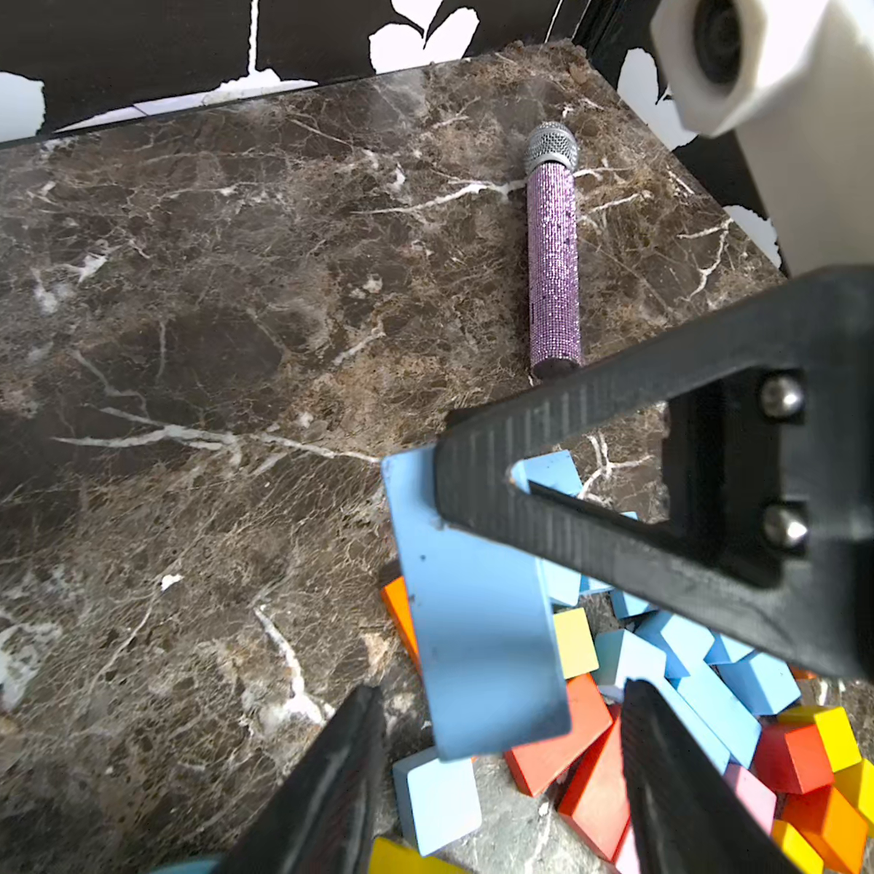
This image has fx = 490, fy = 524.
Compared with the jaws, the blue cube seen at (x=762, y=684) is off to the right.
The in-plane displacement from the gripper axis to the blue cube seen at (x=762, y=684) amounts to 17 cm right and 18 cm down.
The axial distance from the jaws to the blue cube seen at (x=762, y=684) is 14 cm.
